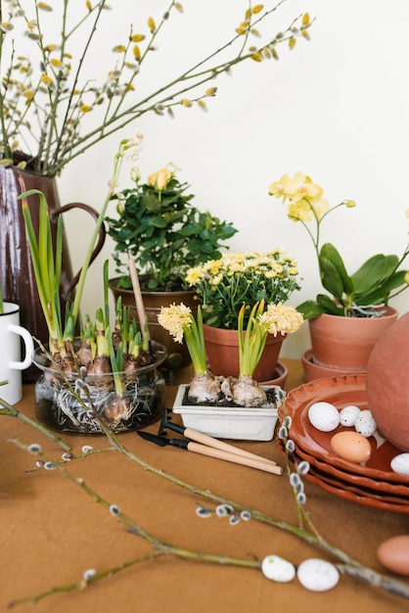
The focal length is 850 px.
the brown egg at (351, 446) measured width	0.04m
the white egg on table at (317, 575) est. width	0.04m
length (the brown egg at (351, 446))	0.06m
